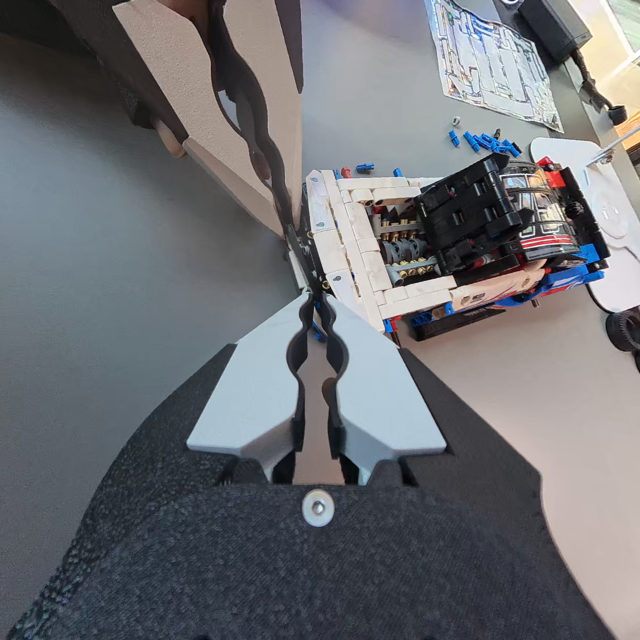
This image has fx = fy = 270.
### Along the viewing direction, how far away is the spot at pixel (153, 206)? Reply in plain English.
17.2 centimetres.

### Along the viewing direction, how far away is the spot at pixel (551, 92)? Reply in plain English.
37.9 centimetres.

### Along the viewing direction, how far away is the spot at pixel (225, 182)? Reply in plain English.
13.2 centimetres.

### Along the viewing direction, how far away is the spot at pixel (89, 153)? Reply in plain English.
16.7 centimetres.

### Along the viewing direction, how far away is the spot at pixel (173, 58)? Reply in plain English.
10.5 centimetres.

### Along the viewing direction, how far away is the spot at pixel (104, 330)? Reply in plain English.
14.8 centimetres.

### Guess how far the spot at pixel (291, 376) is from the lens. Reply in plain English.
Maybe 8.3 centimetres.

